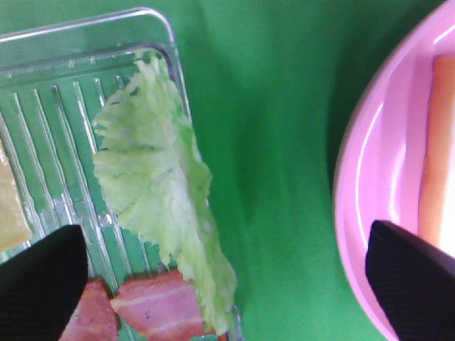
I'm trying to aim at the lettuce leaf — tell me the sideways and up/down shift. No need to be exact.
The move is 3 centimeters left and 0 centimeters up.
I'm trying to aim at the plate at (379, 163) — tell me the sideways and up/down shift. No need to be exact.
The move is 8 centimeters right and 1 centimeter up.
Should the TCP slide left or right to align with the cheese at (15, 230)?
left
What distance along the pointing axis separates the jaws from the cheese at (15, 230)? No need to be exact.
Estimated 7 centimeters.
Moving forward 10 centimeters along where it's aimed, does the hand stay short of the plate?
No.
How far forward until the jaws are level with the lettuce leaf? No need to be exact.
6 centimeters forward.
